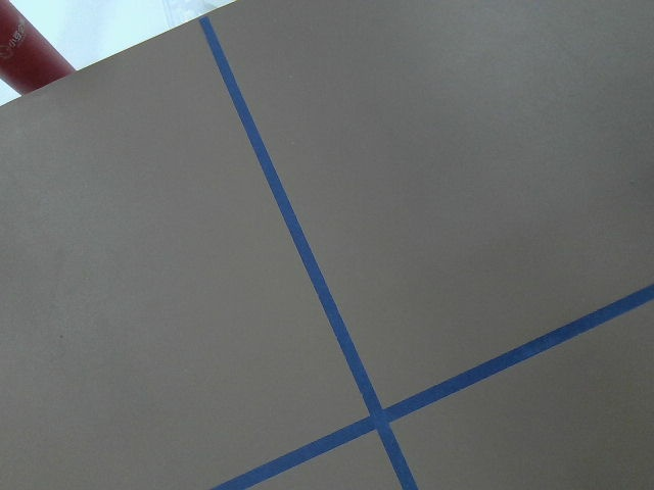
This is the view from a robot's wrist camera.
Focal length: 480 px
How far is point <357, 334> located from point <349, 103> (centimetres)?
roughly 20 cm
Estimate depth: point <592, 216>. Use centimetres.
roughly 37 cm
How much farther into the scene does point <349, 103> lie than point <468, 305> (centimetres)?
roughly 6 cm
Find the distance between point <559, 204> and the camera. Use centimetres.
roughly 37 cm
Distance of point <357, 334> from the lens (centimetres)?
roughly 36 cm
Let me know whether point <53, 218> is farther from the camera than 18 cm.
yes
